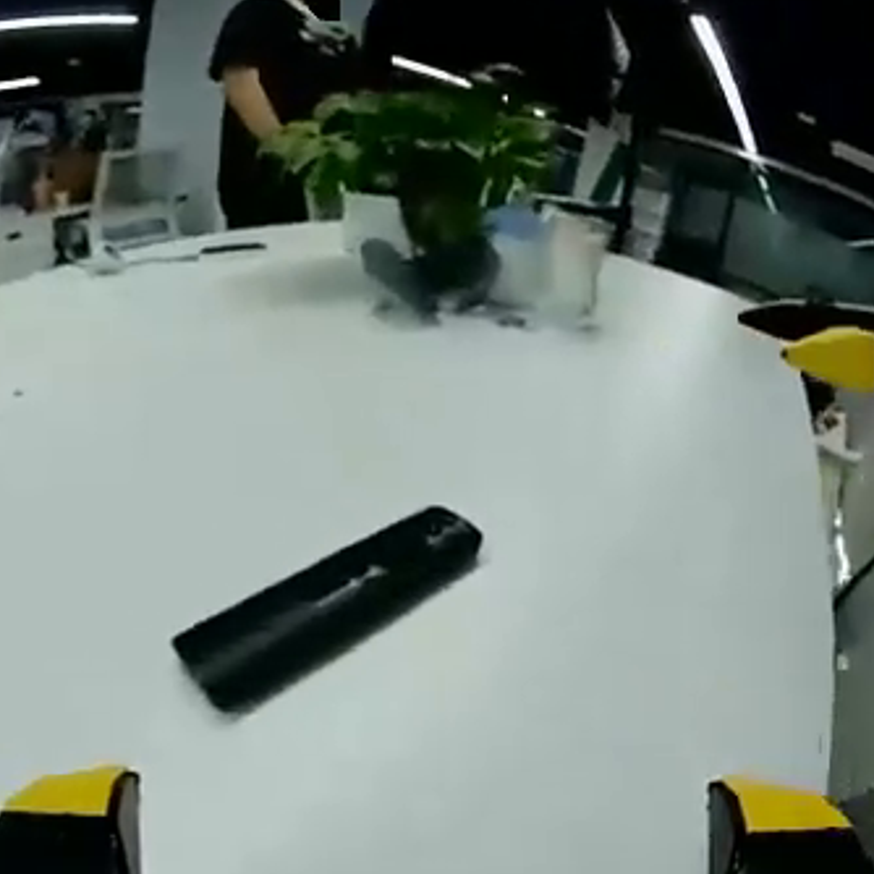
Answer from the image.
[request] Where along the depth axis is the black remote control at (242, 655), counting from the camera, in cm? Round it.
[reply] 19 cm
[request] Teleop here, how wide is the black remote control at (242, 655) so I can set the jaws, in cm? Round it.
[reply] 4 cm
